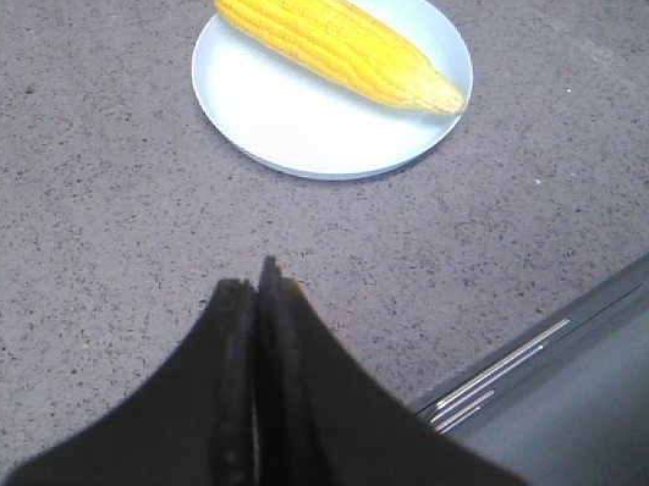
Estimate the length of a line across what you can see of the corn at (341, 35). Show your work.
True span ≈ 4.6 cm
Edges: (319, 75), (357, 8)
Span in pixels = √((357 - 319)² + (75 - 8)²) = 77 px
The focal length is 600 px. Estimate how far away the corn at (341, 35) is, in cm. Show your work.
Depth = focal length × true span / span in pixels = 600 × 4.6 / 77 = 35.8 cm
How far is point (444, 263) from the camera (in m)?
0.330
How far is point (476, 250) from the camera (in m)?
0.333
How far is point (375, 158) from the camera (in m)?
0.366
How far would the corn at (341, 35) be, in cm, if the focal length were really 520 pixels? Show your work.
Depth = focal length × true span / span in pixels = 520 × 4.6 / 77 = 31.1 cm
